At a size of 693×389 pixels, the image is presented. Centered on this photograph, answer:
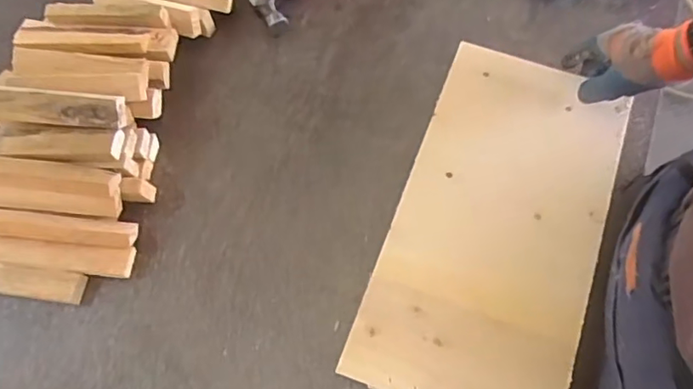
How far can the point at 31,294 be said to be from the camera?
0.644 metres

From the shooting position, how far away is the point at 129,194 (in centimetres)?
67.1

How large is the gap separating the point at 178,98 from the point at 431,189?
1.160 ft

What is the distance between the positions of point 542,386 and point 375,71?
1.449ft

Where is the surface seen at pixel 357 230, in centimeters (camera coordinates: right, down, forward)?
(1.5, 4.3, 64.6)

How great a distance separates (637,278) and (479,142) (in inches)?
10.63

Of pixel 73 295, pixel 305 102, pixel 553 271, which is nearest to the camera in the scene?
pixel 553 271

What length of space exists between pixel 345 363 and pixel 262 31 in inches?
18.11

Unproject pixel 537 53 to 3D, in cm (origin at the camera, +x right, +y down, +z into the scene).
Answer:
(26.4, -19.5, 73.4)

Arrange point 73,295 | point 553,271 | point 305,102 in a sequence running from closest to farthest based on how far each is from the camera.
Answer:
1. point 553,271
2. point 73,295
3. point 305,102

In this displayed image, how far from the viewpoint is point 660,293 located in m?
0.402

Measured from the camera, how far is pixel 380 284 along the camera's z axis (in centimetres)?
58.9

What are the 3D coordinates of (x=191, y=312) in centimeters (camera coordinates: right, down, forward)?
(-16.9, 13.1, 62.4)

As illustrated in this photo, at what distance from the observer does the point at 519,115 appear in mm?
665

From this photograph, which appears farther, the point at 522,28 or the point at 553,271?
the point at 522,28

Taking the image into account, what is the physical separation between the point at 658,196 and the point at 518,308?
7.35 inches

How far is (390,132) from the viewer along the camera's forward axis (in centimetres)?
68.9

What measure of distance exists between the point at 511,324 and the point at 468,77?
1.022 ft

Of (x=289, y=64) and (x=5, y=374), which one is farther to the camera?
(x=289, y=64)

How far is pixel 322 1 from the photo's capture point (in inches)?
31.21

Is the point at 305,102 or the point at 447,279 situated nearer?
the point at 447,279

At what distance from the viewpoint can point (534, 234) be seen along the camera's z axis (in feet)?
1.982

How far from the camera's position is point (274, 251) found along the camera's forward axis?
2.126ft
